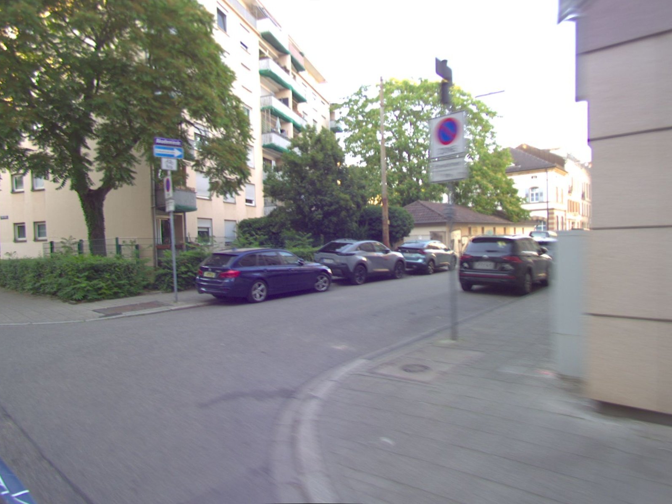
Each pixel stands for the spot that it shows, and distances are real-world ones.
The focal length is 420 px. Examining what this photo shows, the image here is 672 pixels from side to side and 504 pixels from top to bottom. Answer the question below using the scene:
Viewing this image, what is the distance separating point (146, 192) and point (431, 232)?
743 inches

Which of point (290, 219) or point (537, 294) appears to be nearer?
point (537, 294)

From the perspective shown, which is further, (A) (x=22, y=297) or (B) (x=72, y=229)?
(B) (x=72, y=229)

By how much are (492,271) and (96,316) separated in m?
10.1

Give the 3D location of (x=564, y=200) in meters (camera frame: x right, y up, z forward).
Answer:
(31.13, 6.86, 58.61)

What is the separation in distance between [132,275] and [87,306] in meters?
1.83

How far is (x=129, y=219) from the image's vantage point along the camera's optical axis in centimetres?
2106

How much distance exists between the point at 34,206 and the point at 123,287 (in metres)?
15.7

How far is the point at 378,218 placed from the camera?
78.3 feet

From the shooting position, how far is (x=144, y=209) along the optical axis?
68.4 feet

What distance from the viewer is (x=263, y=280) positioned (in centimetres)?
1132

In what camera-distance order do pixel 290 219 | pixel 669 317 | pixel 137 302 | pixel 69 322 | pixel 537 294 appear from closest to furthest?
pixel 669 317
pixel 69 322
pixel 137 302
pixel 537 294
pixel 290 219

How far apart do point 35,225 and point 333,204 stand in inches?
680

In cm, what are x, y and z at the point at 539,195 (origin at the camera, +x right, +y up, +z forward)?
(2577, 698, 5428)

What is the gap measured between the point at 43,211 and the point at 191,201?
8624 mm

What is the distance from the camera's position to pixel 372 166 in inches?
1645

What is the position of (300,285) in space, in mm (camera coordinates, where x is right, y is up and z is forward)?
(-1054, -969, 12543)

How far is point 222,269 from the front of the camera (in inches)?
426

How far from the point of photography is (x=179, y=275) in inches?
522

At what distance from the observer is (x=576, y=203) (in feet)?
215

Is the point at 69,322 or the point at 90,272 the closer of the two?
the point at 69,322

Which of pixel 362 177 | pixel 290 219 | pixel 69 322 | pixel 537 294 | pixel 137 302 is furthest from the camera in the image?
pixel 362 177

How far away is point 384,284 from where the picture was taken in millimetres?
16891
